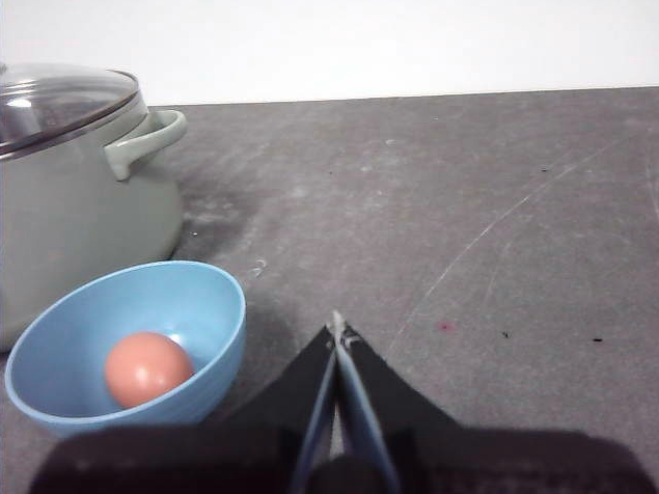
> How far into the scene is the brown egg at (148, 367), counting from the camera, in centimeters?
I'd estimate 25 centimeters.
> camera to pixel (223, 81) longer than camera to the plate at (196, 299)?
yes
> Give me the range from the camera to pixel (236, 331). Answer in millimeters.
236 millimeters.
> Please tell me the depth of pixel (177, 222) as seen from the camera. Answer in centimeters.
Roughly 39 centimeters from the viewpoint.
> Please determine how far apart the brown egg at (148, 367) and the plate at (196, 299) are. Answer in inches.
About 2 inches apart.
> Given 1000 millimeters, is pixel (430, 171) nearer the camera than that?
yes
